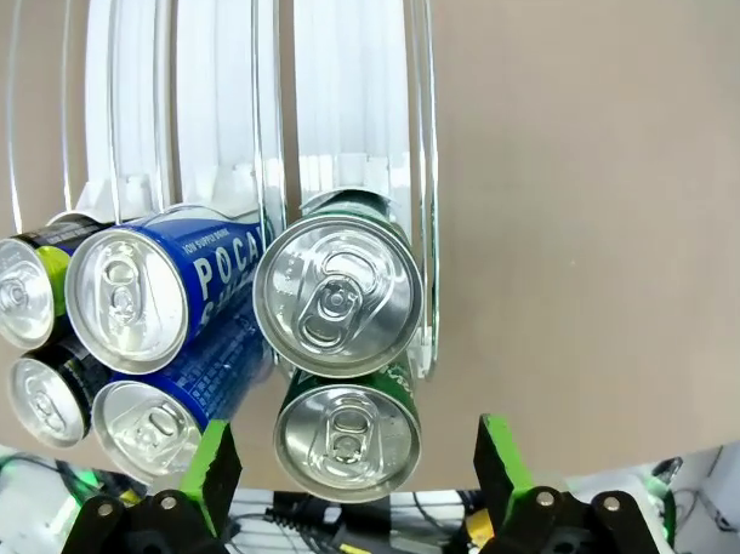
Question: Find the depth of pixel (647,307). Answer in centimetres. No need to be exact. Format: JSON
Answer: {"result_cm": 28}

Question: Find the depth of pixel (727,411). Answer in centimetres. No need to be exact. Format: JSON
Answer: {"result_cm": 30}

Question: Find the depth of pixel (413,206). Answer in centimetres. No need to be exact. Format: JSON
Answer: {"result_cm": 26}

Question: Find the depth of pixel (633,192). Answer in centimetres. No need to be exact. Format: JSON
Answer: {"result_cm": 26}

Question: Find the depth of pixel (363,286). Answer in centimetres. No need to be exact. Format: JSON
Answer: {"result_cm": 13}

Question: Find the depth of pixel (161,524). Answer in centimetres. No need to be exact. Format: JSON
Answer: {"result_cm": 8}

